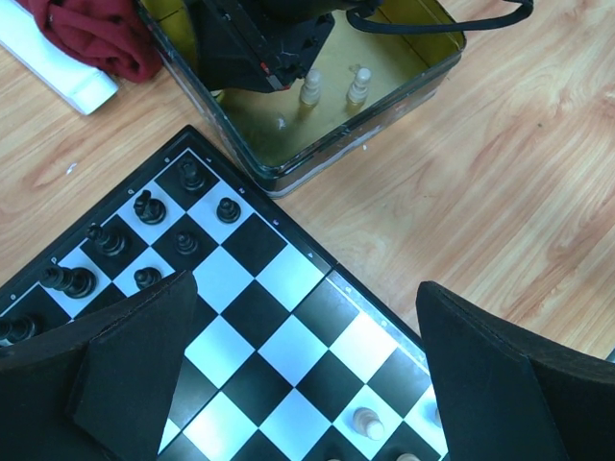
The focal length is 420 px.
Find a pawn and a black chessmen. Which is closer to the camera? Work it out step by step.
Pawn: pixel (359, 90), depth ≈ 30.6 cm
Black chessmen: pixel (70, 280), depth ≈ 24.8 cm
Depths: 24.8 < 30.6
Answer: black chessmen
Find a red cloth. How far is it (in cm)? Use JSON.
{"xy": [96, 29], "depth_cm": 25.6}
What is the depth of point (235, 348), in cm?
25.6
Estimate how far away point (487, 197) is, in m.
0.311
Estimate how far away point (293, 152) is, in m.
0.302
